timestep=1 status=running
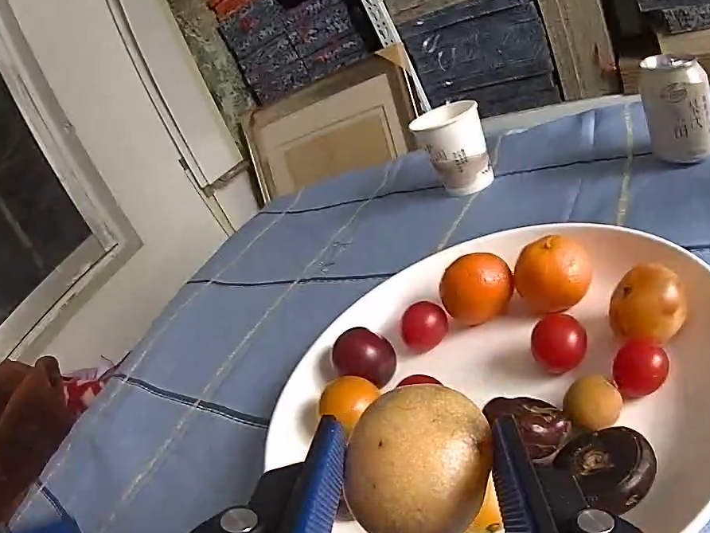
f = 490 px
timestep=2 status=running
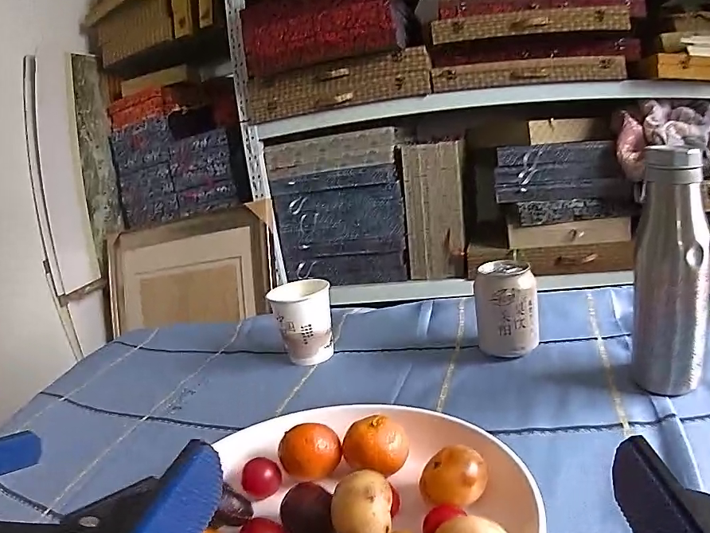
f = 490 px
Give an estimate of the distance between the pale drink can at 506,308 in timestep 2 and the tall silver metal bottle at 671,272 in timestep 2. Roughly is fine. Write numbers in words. seventeen centimetres
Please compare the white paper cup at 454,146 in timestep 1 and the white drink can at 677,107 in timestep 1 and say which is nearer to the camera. the white drink can
